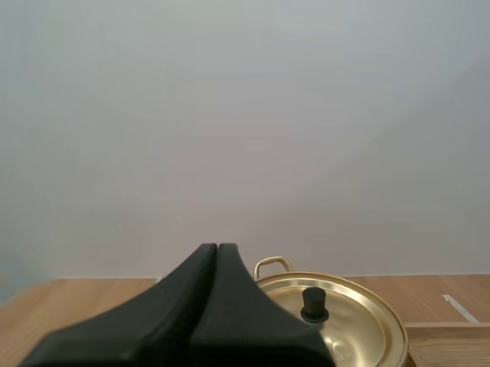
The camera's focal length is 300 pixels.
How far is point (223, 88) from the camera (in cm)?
43.1
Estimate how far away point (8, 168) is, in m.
0.460
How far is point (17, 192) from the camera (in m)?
0.470
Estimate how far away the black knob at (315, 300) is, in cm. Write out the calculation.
Real size ≈ 3.3 cm
Edges: (315, 287), (315, 323)
Size in the image = 323 - 287 = 36 px
Distance = focal length × real size / size in the image = 300 × 3.3 / 36 = 27.5 cm
